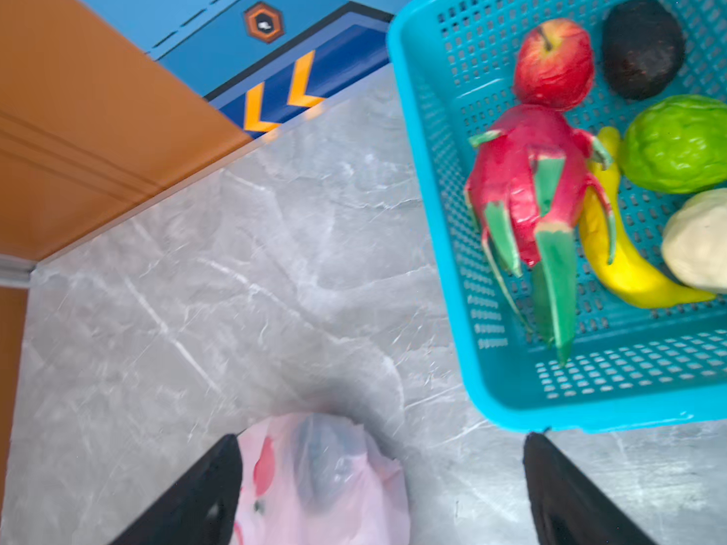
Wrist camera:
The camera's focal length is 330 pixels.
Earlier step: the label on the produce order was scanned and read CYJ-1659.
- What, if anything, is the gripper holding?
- The gripper does not appear to be holding anything.
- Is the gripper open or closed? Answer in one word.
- Open
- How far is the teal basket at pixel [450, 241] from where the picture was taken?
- ~248 mm
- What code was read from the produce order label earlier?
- The code read from the label was CYJ-1659.
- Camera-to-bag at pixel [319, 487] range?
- ~273 mm
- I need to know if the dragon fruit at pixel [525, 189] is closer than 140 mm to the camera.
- nope
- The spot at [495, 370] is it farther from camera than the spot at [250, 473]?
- nope
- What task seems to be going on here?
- The robot seems to be sorting or moving fruit and vegetables between the basket and the plastic bag.
